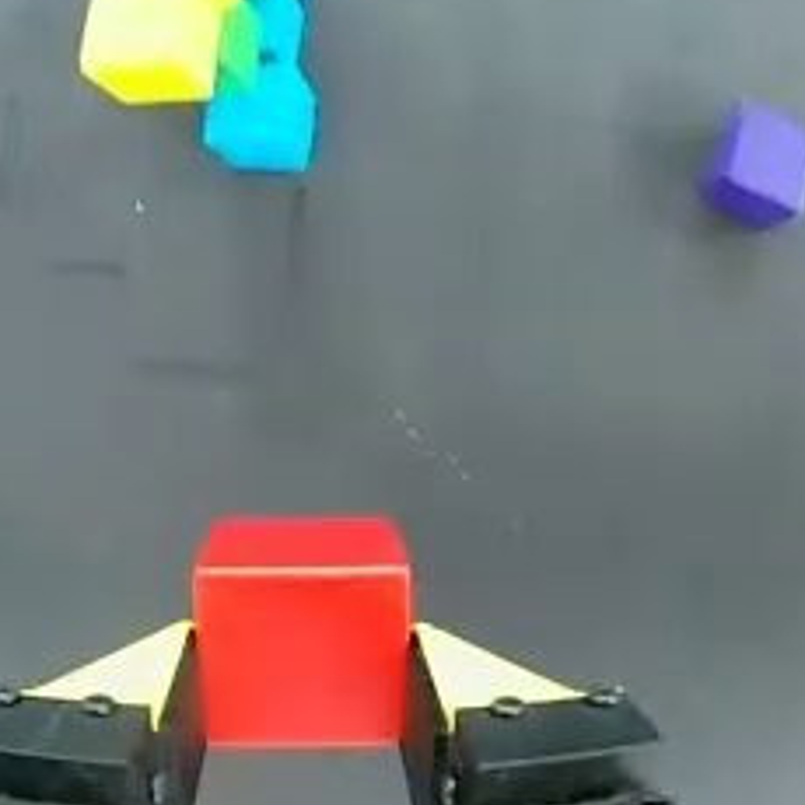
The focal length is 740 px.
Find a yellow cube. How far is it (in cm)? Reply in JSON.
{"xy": [152, 22], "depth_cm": 18.5}
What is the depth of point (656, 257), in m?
0.238
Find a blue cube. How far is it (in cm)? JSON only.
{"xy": [253, 127], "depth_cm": 23.9}
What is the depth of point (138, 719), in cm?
7.9
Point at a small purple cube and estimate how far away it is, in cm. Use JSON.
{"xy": [768, 155], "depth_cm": 20.1}
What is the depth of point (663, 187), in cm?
23.8
